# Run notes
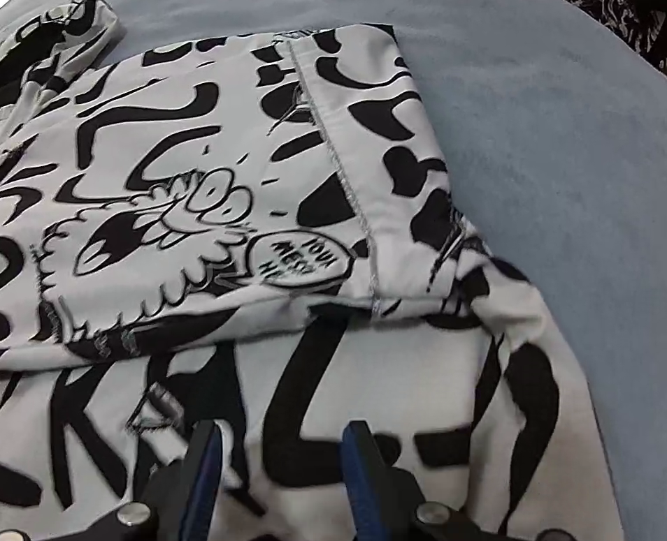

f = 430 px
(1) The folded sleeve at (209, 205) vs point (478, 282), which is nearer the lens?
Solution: point (478, 282)
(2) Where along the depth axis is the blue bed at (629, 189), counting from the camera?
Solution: 0.189 m
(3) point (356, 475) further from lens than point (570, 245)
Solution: nope
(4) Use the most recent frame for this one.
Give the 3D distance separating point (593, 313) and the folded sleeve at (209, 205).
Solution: 0.182 m
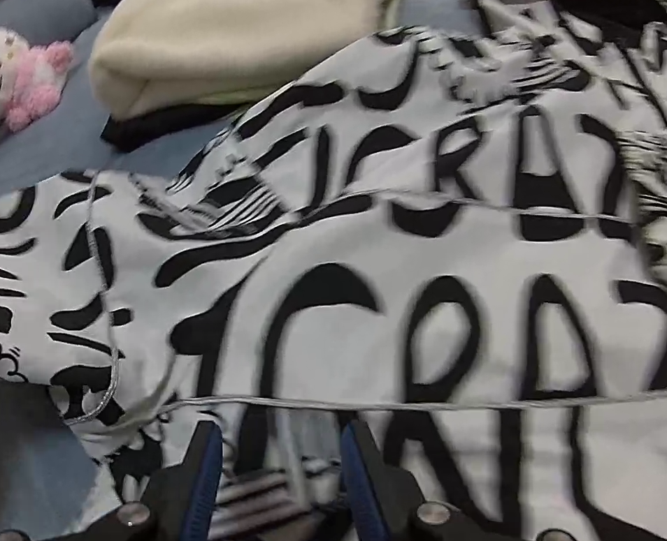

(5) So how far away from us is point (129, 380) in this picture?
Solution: 0.166 m
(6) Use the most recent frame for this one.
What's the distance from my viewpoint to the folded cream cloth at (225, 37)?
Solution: 0.305 m
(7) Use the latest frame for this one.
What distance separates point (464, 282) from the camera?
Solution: 0.190 m
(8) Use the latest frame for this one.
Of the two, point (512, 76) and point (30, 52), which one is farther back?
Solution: point (30, 52)
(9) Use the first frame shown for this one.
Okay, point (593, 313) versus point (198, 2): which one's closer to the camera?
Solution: point (593, 313)
